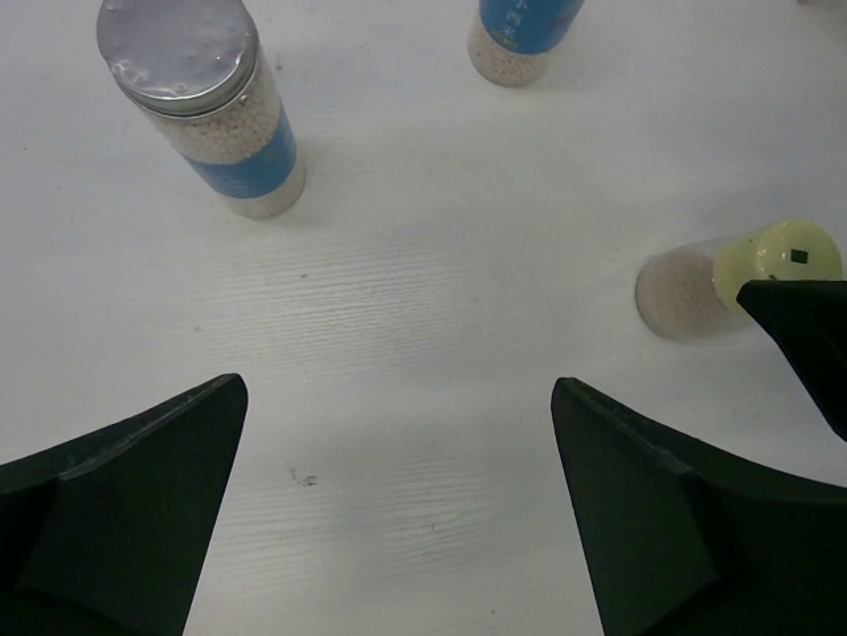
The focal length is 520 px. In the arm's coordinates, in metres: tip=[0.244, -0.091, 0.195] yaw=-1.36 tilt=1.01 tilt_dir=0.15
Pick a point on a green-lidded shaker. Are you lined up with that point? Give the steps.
Green-lidded shaker: at (735, 272)
Where the gripper would land if lowered straight down: (381, 387)
Gap right in the image ≈ 0.176 m
Gap up in the image ≈ 0.058 m
Image right, in the arm's axes = (cos(yaw), sin(yaw)) = (cos(-1.36), sin(-1.36)) = (0.209, -0.978)
Image up, in the arm's axes = (-sin(yaw), cos(yaw)) = (0.978, 0.209)
Move = gap right × image right + gap up × image up = 0.176 × (0.209, -0.978) + 0.058 × (0.978, 0.209) = (0.094, -0.160) m
New position = tip + move = (0.244, -0.091) + (0.094, -0.160) = (0.338, -0.251) m
Distance to move = √(0.094² + (-0.160)²) = 0.186 m
Lined up (within 0.02 m)? 0.186 ≥ 0.02, so no
